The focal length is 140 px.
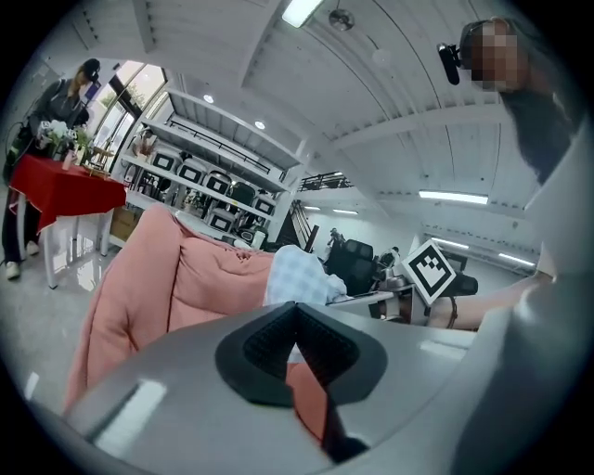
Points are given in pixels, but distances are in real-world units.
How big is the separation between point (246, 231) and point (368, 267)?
1.531 metres

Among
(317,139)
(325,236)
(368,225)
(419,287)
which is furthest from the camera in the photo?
(325,236)

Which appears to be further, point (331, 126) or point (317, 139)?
point (317, 139)

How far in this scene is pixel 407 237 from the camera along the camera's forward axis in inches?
136.95

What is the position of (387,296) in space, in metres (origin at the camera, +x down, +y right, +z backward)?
(0.074, 0.111, -0.147)

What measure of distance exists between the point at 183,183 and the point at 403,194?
14.334ft

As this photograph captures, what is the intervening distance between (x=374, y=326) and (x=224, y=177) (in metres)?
1.902

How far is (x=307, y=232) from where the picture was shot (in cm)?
557.7

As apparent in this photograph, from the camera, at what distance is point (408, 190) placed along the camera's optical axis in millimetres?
2743

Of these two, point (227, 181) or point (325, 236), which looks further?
point (325, 236)

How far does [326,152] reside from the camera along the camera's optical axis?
2530 millimetres

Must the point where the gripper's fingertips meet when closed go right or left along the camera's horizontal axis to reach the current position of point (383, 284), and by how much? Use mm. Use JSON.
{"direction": "right", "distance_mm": 129}

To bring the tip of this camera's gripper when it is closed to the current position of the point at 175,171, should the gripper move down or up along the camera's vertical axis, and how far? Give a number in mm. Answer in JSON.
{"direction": "up", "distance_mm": 774}

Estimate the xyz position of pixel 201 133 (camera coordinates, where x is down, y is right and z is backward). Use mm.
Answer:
(-1515, -1394, -1531)

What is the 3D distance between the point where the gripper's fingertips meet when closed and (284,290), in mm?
54

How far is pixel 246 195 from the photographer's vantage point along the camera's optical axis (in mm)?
1650

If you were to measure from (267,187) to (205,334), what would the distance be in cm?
211.6

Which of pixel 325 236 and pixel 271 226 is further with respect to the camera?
pixel 325 236

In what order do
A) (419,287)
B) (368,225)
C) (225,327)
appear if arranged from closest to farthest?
(225,327), (419,287), (368,225)

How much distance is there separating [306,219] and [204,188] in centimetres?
472.9

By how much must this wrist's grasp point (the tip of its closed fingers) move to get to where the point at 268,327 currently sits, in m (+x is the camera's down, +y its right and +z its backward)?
(0.000, -0.025, 0.037)

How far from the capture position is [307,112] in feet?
6.423

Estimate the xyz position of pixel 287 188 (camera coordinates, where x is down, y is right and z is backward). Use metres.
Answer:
(-0.615, -0.128, -1.743)

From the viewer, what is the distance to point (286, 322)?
9.2 centimetres

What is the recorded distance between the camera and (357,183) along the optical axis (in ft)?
10.406

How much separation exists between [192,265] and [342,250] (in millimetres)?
1589

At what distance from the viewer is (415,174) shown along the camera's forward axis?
2.167 meters
